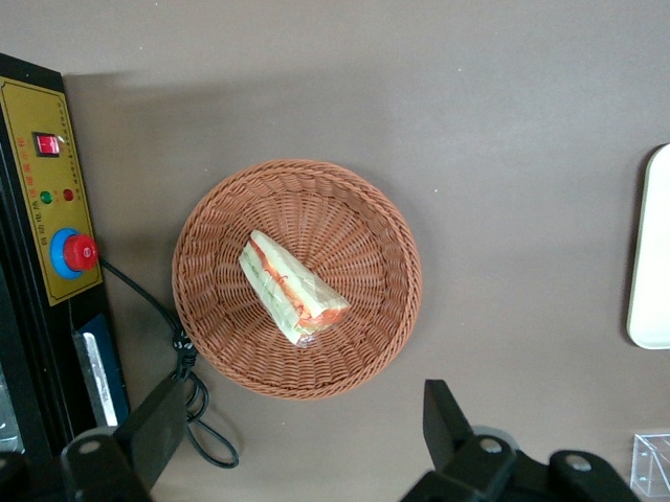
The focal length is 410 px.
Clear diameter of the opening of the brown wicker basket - 0.271 m
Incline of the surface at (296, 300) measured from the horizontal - 42°
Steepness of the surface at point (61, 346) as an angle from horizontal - 86°
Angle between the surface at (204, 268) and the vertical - 31°
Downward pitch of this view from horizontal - 78°
